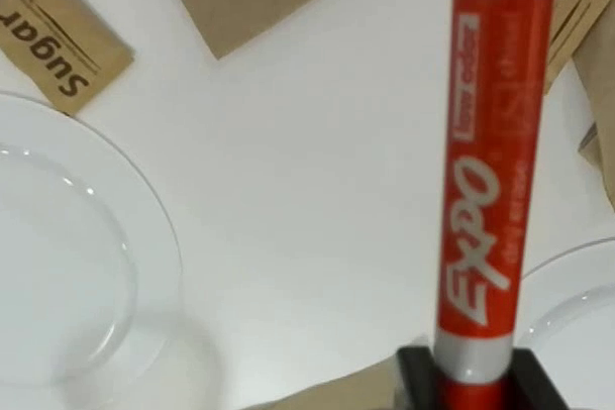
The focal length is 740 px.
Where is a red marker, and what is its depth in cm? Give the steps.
Pixel: (509, 105)
Edges: (443, 210), (527, 215)
Span in the image = sqrt((527 - 443)**2 + (215 - 210)**2) = 84 px
Real span ~ 1.6 cm
Distance = focal length * real span / span in the image = 740 * 1.6 / 84 = 14.1 cm
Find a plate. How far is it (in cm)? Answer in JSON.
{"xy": [2, 236], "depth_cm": 38.5}
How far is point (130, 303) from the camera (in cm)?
40.3
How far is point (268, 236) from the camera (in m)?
0.391
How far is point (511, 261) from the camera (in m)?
0.144
